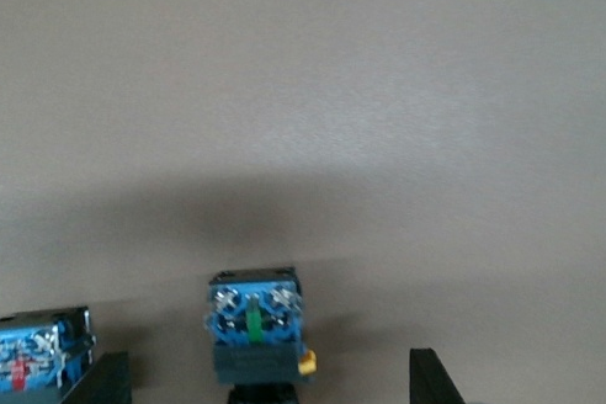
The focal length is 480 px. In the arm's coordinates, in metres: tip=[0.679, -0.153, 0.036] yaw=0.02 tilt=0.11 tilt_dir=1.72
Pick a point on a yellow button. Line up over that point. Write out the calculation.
Yellow button: pixel (259, 375)
Spot straight below the gripper: (273, 341)
Error right in the picture ~ -0.005 m
Error up in the picture ~ -0.013 m
Picture right, in the arm's axes = (cos(yaw), sin(yaw)) = (cos(0.02), sin(0.02)) = (1.000, 0.020)
Picture up, in the arm's axes = (-sin(yaw), cos(yaw)) = (-0.020, 1.000)
Move = error right * picture right + error up * picture up = -0.005 * (1.000, 0.020) + (-0.013) * (-0.020, 1.000) = (-0.005, -0.013) m
Goal = tip + move = (0.679, -0.153) + (-0.005, -0.013) = (0.674, -0.166) m
Distance to move = sqrt((-0.005)**2 + (-0.013)**2) = 0.014 m
Already lined up (within 0.02 m)? 0.014 < 0.02, so yes
